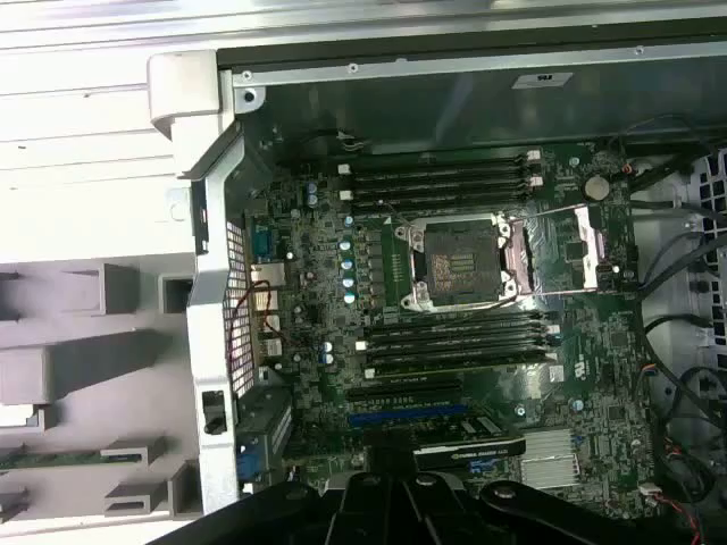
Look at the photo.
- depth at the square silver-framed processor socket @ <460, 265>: 14.1 inches
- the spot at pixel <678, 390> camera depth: 13.9 inches
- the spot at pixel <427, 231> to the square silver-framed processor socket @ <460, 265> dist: 1.5 inches
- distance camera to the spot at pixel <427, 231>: 14.1 inches
